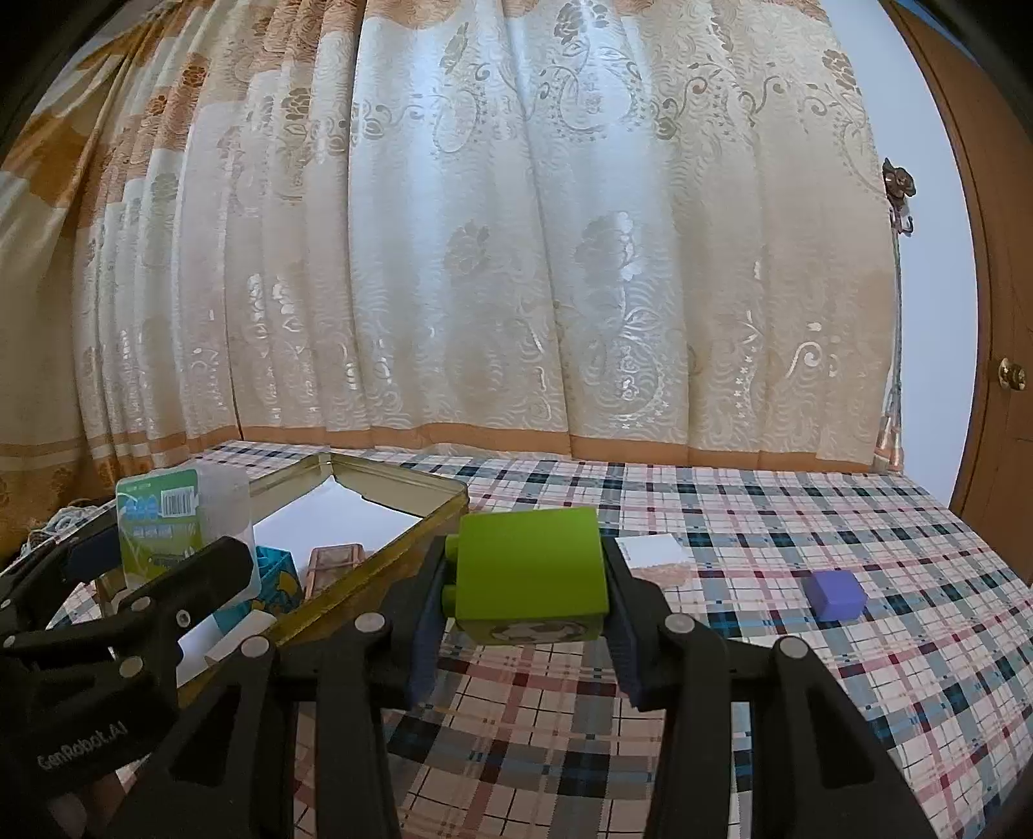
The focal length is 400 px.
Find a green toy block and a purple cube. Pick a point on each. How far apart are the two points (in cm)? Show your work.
Green toy block: pixel (527, 572), depth ≈ 9.6 cm
Purple cube: pixel (837, 594), depth ≈ 19.5 cm
Offset across the image ≈ 22.9 cm
Depth offset = 19.5 − 9.6 = 9.9 cm
Distance = √(offset across the image² + depth offset²) = √(22.9² + 9.9²) = 24.9 cm
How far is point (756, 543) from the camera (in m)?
0.301
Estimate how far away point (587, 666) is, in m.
0.198
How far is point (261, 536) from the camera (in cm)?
30.3
